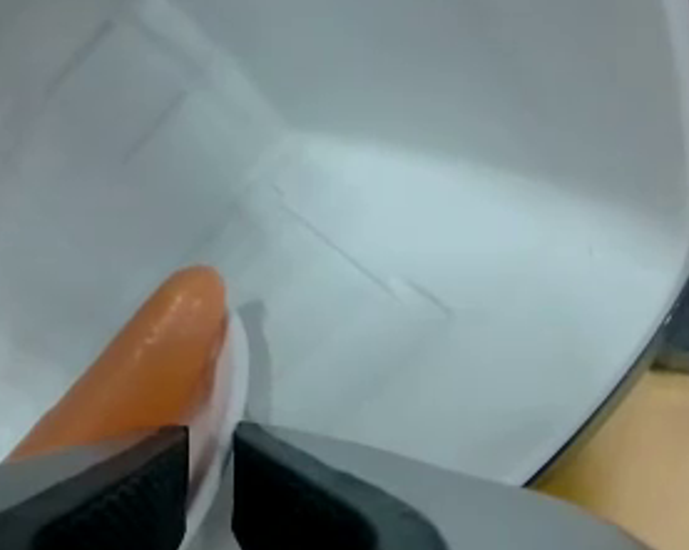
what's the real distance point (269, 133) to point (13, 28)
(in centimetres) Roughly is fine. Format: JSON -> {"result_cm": 16}
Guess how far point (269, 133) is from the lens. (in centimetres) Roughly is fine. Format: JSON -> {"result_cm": 21}
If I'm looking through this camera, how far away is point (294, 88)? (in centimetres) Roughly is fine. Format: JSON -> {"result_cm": 17}
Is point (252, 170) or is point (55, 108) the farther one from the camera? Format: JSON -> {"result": "point (252, 170)"}
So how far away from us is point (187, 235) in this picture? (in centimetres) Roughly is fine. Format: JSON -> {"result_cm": 21}
